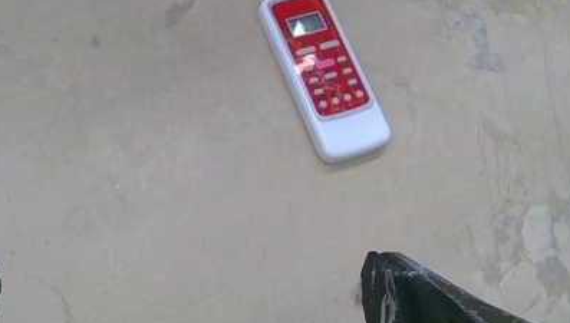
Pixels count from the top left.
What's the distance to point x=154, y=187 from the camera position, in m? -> approximately 0.403 metres
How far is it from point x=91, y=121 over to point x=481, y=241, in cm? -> approximately 28.4 centimetres
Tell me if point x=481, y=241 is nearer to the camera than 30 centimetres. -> no
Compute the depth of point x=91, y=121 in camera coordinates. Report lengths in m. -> approximately 0.408 metres
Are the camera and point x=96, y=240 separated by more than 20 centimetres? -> yes
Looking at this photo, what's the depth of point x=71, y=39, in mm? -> approximately 425 millimetres
